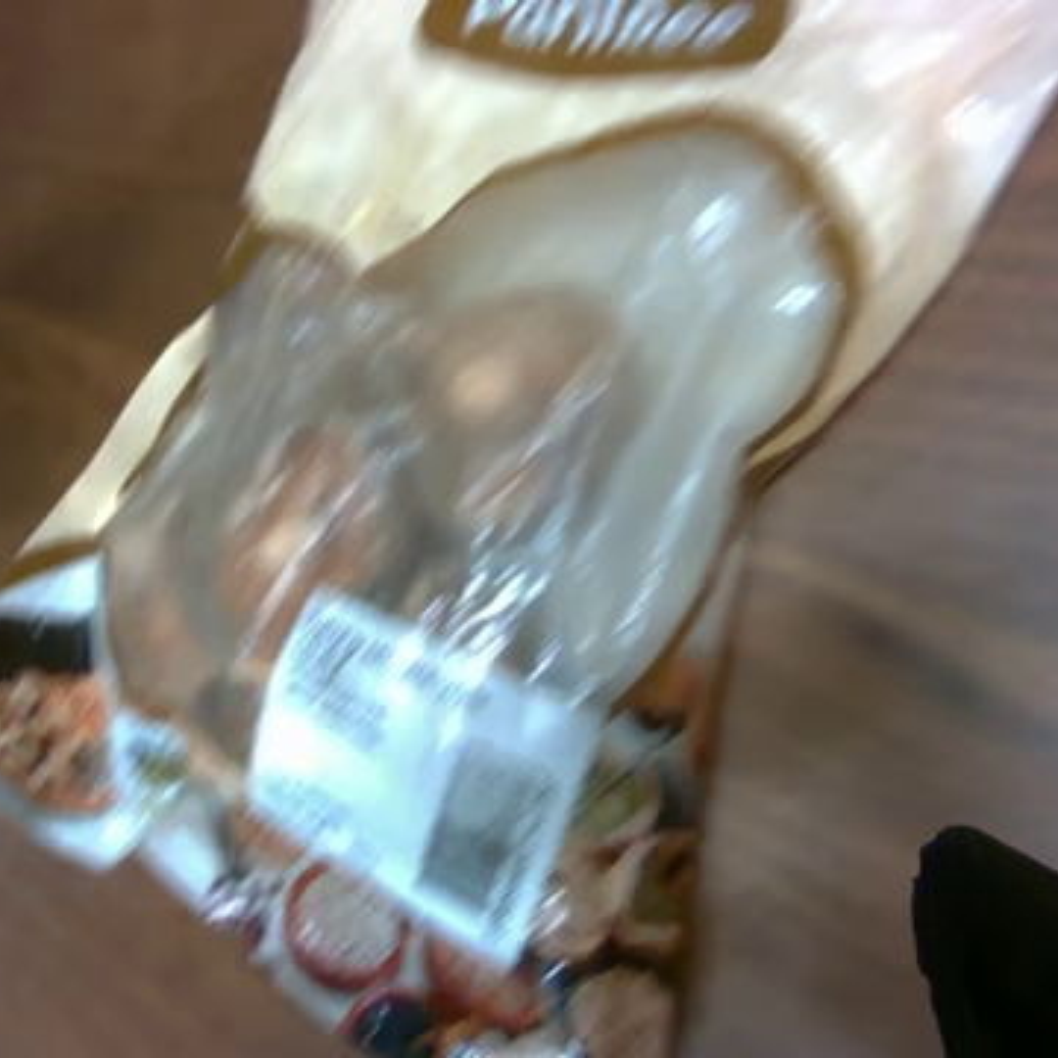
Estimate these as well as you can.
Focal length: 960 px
[request] What gripper opening do I need for the white barcode label at (421,759) in cm?
[reply] 5.0
[request] Checking: how far is the snack bag at (618,207) from my camera right now in cm?
[reply] 15.7
